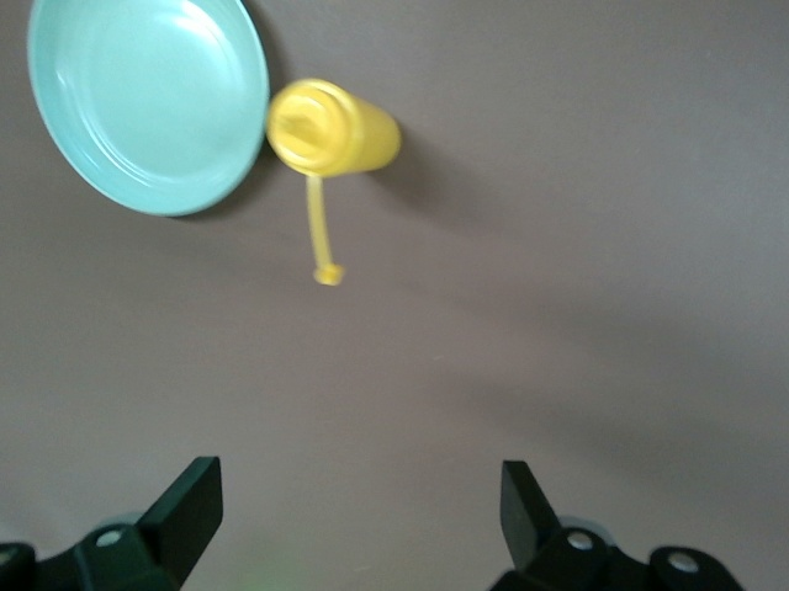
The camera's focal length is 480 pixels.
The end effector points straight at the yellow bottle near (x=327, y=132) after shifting 2.2 centimeters left and 13.1 centimeters up.
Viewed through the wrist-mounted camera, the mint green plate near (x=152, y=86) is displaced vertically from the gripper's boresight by 20.5 centimeters up.
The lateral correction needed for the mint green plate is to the left.
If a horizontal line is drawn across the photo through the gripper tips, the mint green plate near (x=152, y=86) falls above it.
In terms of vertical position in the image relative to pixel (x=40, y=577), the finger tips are further up.
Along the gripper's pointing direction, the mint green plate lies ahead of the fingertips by 24.9 centimeters.
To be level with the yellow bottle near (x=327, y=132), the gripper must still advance 8.2 centimeters.
